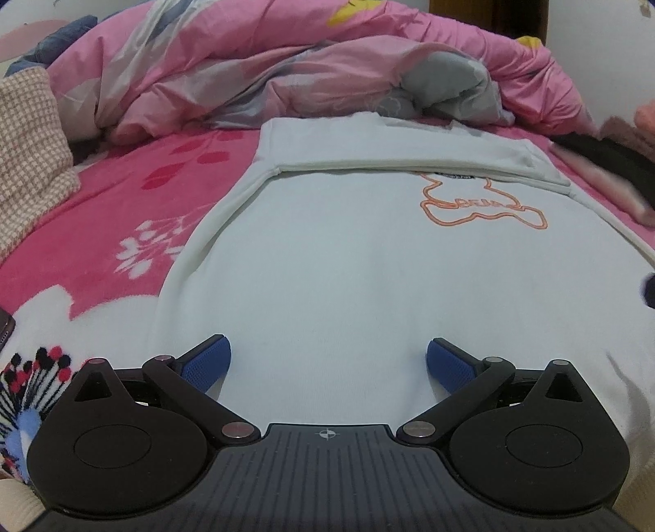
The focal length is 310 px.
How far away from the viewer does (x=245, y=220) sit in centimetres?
23.2

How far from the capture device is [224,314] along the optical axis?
0.527 ft

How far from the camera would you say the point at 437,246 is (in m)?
0.208

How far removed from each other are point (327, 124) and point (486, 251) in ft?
1.003

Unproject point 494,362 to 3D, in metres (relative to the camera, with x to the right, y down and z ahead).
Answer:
(0.056, 0.031, 0.089)

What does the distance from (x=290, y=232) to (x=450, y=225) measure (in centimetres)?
12.5

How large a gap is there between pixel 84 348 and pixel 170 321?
6.1cm

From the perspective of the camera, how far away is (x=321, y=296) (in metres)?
0.172

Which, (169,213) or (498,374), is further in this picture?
(169,213)

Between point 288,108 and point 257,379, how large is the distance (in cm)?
44.9

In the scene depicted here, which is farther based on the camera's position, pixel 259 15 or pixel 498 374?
pixel 259 15

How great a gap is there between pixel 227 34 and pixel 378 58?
24.7 centimetres

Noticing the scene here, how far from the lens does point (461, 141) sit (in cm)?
37.8

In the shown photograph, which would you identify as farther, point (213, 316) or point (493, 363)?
point (213, 316)

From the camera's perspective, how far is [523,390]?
7.8 centimetres

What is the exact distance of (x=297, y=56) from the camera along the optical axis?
0.428m

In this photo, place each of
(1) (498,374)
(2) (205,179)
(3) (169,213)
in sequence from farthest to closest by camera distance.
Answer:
(2) (205,179), (3) (169,213), (1) (498,374)

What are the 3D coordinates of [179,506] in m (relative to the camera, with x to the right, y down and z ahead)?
(-0.026, 0.041, 0.037)

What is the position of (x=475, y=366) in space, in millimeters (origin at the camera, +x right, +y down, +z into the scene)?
(51, 34, 95)

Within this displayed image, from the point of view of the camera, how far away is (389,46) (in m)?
0.402

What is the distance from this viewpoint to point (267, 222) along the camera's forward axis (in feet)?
0.761

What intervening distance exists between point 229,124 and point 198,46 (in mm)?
153

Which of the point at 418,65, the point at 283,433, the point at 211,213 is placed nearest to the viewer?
the point at 283,433
